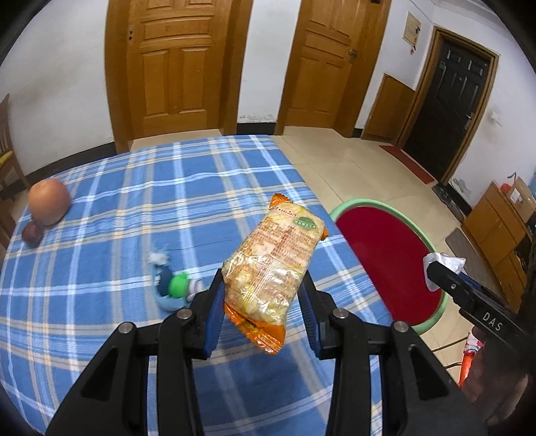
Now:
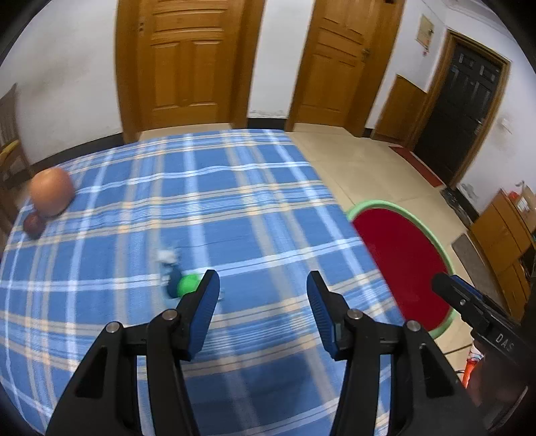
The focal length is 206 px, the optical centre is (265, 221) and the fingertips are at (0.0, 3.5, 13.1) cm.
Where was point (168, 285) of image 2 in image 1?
[158, 284]
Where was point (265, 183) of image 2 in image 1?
[250, 187]
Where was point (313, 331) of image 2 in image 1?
[299, 324]
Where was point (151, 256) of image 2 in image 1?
[143, 258]
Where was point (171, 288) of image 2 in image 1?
[162, 288]
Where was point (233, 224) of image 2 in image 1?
[220, 227]
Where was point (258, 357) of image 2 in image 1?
[244, 350]
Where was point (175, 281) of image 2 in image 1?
[166, 281]
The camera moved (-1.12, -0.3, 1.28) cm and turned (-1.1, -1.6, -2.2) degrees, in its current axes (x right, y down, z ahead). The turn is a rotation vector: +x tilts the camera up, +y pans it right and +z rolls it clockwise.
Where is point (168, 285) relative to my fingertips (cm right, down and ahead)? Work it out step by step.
Match in image 1: (158, 284)
Lens distortion: too large to triangulate
Depth by eye: about 14.7 cm
Right of the camera: about -7.8 cm
Down from the camera: about 5.1 cm
From the fingertips = (right, down, depth) - fingertips = (-7.8, 5.1, 14.7) - (0.0, 3.5, 13.1) = (-7.8, 1.6, 1.6) cm
Between the fingers? no
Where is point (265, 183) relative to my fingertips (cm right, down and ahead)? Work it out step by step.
Match in image 1: (250, 187)
Lens distortion: small
With the camera's turn undone = (250, 187) rotated by (1.1, 1.6, 2.2) degrees = (257, 183)
Shift in x = 257 - 265 = -8 px, too small to triangulate
Depth by eye: about 27.0 cm
Right of the camera = (x - centre x) * depth / focal length = (265 - 265) * 27.0 / 206 = 0.0 cm
Down from the camera = (y - centre y) * depth / focal length = (183 - 221) * 27.0 / 206 = -5.0 cm
From the fingertips = (right, down, depth) - fingertips = (0.0, -5.0, 27.0) - (0.0, 3.5, 13.1) = (0.0, -8.5, 13.9) cm
Between the fingers? no
